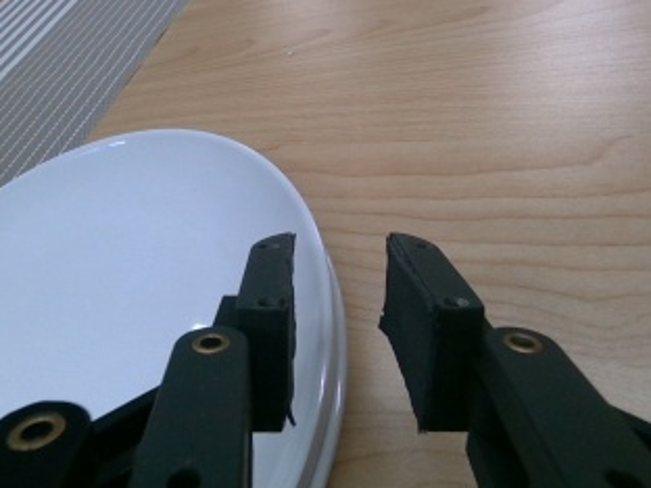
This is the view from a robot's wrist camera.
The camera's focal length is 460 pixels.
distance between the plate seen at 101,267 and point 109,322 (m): 0.025
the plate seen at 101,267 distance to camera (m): 0.184
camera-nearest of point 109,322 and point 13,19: point 109,322
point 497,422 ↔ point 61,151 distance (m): 0.281
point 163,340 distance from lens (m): 0.162
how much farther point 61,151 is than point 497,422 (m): 0.196
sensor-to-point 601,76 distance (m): 0.183
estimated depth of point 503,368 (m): 0.067
